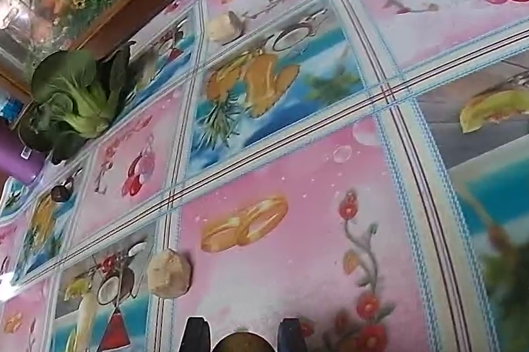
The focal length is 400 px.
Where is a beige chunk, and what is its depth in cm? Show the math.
Position in the image: (167, 269)
Edges: (169, 249), (169, 298)
Apparent size = 298 - 249 = 49 px
Actual size: about 2.6 cm
Distance from the camera = focal length * actual size / apparent size = 400 * 2.6 / 49 = 21.2 cm
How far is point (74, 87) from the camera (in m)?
0.377
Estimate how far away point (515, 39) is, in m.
0.141
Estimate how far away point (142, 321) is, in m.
0.215
